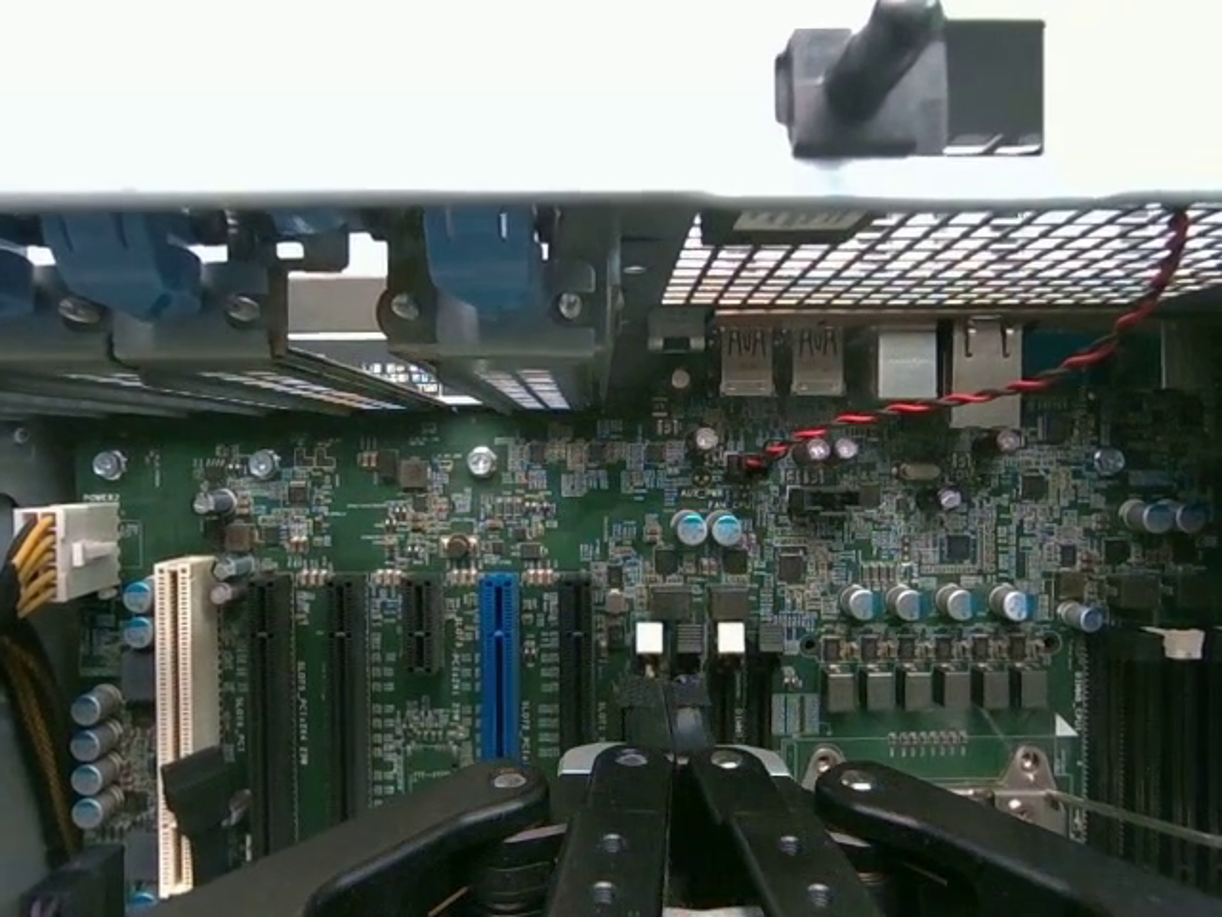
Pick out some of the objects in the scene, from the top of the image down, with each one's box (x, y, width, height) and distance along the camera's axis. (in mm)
blue plastic latch: [424, 206, 118, 113]; 82 mm
blue plastic latch: [40, 212, 160, 109]; 81 mm
cylindrical capacitor: [193, 487, 44, 29]; 197 mm
cylindrical capacitor: [1119, 499, 55, 36]; 201 mm
white power connector: [13, 502, 107, 102]; 188 mm
cylindrical capacitor: [670, 510, 38, 36]; 197 mm
cylindrical capacitor: [706, 510, 39, 38]; 197 mm
white PCI slot: [153, 556, 68, 342]; 189 mm
blue expansion slot: [479, 573, 42, 187]; 196 mm
black memory slot: [558, 573, 40, 178]; 196 mm
black memory slot: [244, 573, 54, 285]; 198 mm
black memory slot: [327, 575, 43, 248]; 194 mm
cylindrical capacitor: [936, 583, 38, 40]; 198 mm
cylindrical capacitor: [987, 583, 42, 40]; 198 mm
cylindrical capacitor: [838, 585, 36, 38]; 198 mm
cylindrical capacitor: [1056, 602, 50, 32]; 197 mm
cylindrical capacitor: [69, 684, 55, 44]; 195 mm
cylindrical capacitor: [69, 720, 53, 42]; 195 mm
cylindrical capacitor: [71, 753, 51, 44]; 195 mm
cylindrical capacitor: [71, 787, 53, 44]; 195 mm

